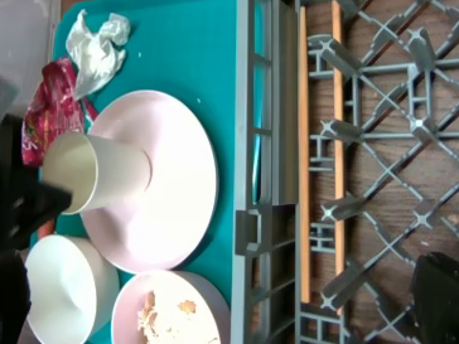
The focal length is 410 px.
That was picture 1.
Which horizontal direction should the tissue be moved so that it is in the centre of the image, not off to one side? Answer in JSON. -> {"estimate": "right"}
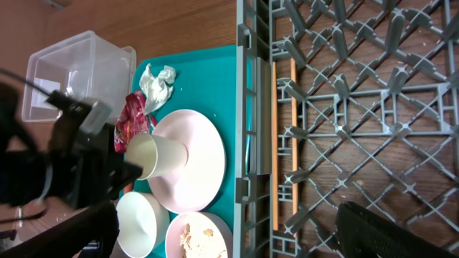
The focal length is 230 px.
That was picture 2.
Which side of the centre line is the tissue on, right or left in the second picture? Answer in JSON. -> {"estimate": "left"}
